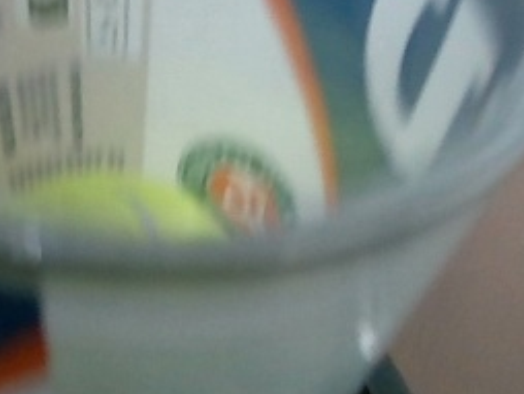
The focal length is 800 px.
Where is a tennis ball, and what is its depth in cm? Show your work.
Location: (118, 205)
Opposite edges: (29, 190), (219, 221)
Apparent span = √((219 - 29)² + (221 - 190)²) = 193 px
Real span ≈ 5.3 cm
Depth = focal length · real span / apparent span = 800 · 5.3 / 193 = 22.0 cm
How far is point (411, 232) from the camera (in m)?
0.12
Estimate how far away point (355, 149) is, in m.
0.19
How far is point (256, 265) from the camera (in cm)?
9.1
